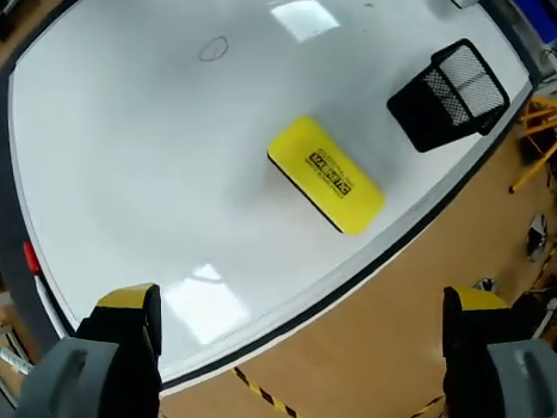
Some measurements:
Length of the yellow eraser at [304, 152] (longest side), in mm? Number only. 108
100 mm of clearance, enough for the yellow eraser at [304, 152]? Yep.
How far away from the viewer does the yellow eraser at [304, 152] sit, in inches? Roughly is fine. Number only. 8
